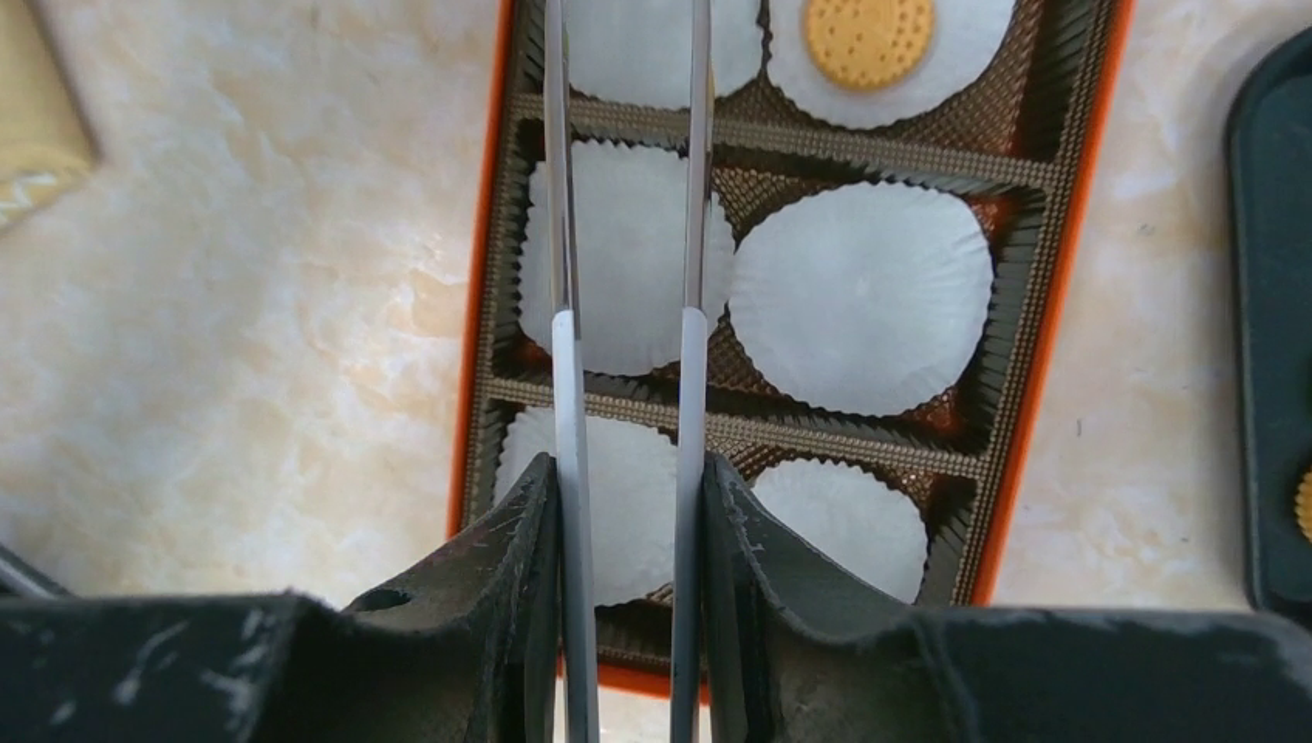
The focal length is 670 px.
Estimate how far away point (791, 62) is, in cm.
25.8
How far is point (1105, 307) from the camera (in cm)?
26.9
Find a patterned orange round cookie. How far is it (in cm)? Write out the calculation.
Location: (867, 34)
Endpoints: (808, 45), (927, 45)
Size in the image = 927 - 808 = 119 px
True size ≈ 4.4 cm
Depth = focal length · true size / size in the image = 670 · 4.4 / 119 = 24.8 cm
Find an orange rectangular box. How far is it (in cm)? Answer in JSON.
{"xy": [789, 163], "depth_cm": 25.5}
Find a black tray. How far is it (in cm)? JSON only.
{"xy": [1269, 132], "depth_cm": 25.2}
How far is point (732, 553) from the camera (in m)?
0.091
